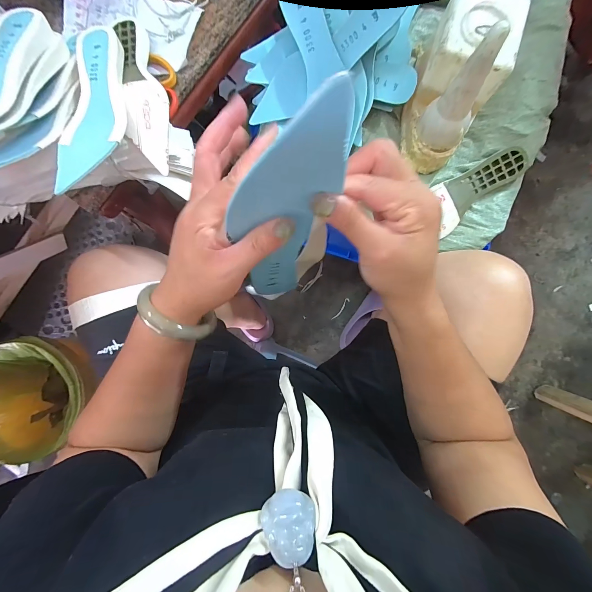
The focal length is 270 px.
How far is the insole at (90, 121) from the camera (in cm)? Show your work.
Endpoints: (100, 26), (69, 190)
Physical size ≈ 20.6 cm
Apparent size = sqrt((100 - 69)^2 + (190 - 26)^2) = 167 px
Depth = focal length * physical size / apparent size = 270 * 20.6 / 167 = 33.3 cm
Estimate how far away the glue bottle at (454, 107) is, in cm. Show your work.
Endpoints: (501, 21), (417, 173)
Physical size ≈ 23.9 cm
Apparent size = sqrt((501 - 417)^2 + (173 - 21)^2) = 174 px
Depth = focal length * physical size / apparent size = 270 * 23.9 / 174 = 37.1 cm
